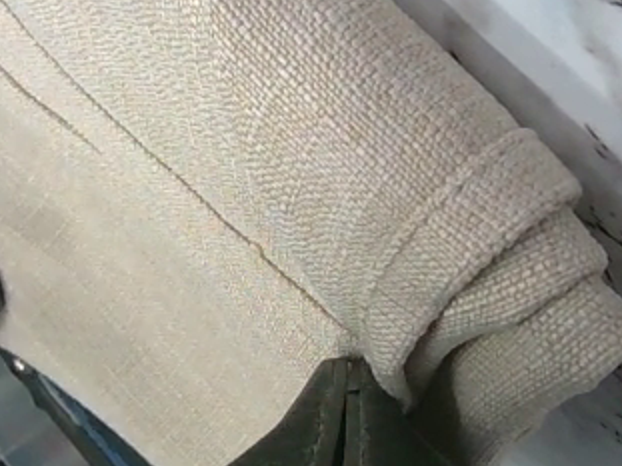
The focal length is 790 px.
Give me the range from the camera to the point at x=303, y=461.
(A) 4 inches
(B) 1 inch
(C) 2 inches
A
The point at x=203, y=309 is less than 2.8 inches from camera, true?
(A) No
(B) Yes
A
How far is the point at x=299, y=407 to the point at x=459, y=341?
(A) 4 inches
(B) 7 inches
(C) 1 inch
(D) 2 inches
C
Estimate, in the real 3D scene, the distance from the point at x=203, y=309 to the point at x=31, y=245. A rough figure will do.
3 inches
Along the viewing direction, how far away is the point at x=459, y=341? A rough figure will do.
4 inches
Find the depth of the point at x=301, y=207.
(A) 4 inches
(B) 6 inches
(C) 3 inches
A
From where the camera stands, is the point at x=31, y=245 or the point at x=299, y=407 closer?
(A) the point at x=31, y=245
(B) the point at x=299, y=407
B
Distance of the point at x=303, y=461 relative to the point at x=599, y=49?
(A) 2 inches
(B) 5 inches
A
